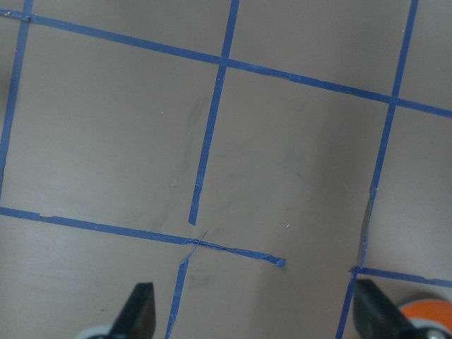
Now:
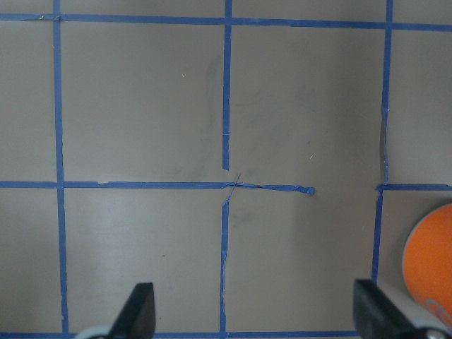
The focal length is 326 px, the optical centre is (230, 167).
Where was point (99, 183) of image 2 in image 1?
[41, 215]
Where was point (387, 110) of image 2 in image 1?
[376, 189]
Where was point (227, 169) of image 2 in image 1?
[193, 223]
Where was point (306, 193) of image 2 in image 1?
[276, 264]
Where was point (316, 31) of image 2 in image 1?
[316, 91]
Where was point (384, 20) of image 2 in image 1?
[390, 94]
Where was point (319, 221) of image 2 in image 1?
[284, 296]
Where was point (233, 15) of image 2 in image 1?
[230, 57]
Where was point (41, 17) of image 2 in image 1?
[7, 13]
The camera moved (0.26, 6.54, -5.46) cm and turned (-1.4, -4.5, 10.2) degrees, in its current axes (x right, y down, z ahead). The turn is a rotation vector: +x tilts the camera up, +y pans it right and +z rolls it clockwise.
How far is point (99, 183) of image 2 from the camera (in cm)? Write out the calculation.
Match in image 1: (41, 215)
Lens distortion: small
Corrected for the turn = (41, 215) rotated by (1.4, 4.5, -10.2) degrees = (84, 234)
Shift in y = 234 - 183 = 51 px
Pixels from centre = 234 - 167 = 67 px
Depth = (focal length * move down - pixels from centre * move ahead) / shift = (326 * 6.54 - 67 * (-5.46)) / 51 = (2132.04 - (-365.82)) / 51 = 2497.86 / 51 = 49.0 cm
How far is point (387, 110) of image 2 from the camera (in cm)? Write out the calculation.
Match in image 1: (376, 189)
Lens distortion: small
Corrected for the turn = (376, 189) rotated by (1.4, 4.5, -10.2) degrees = (409, 152)
Shift in y = 152 - 110 = 42 px
Pixels from centre = 152 - 167 = -15 px
Depth = (focal length * move down - pixels from centre * move ahead) / shift = (326 * 6.54 - (-15) * (-5.46)) / 42 = (2132.04 - 81.9) / 42 = 2050.14 / 42 = 48.8 cm
